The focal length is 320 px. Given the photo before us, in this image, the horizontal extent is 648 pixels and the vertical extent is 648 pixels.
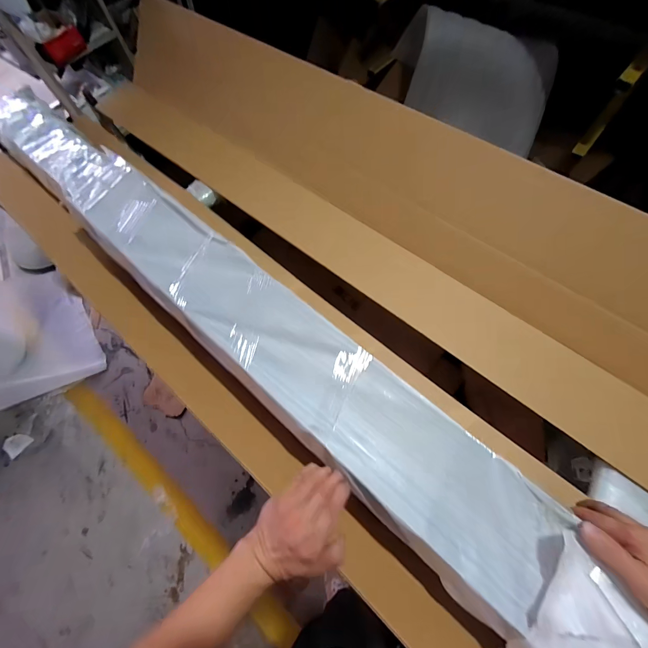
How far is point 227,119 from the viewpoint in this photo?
925 millimetres

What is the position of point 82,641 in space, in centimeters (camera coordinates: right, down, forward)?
(-92.4, 121.3, 123.5)

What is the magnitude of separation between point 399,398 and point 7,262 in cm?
262.0

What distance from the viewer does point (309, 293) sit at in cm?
72.8

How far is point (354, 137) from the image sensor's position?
31.26 inches

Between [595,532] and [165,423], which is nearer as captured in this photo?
[595,532]

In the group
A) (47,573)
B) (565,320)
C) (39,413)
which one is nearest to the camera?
(565,320)

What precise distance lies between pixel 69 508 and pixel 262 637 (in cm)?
99.2

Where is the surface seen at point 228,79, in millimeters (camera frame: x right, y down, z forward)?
(-273, -697, 921)

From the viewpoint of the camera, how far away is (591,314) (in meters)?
0.606

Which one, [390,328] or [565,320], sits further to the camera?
[390,328]

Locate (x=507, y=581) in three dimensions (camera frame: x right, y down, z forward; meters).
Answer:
(0.211, 0.296, 0.372)

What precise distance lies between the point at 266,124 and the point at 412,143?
39.4cm

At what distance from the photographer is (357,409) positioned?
465 millimetres

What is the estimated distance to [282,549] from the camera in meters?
0.385

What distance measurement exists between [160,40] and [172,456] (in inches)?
60.93

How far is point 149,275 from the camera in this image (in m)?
0.583

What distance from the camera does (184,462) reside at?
1.444 meters

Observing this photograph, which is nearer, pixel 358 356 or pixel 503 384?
pixel 358 356

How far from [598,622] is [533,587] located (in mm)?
64

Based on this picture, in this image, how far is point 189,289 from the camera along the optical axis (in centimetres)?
55.8

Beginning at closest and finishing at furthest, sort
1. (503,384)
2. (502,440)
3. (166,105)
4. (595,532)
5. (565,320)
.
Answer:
(595,532), (502,440), (565,320), (503,384), (166,105)

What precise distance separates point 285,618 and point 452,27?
2.153 m
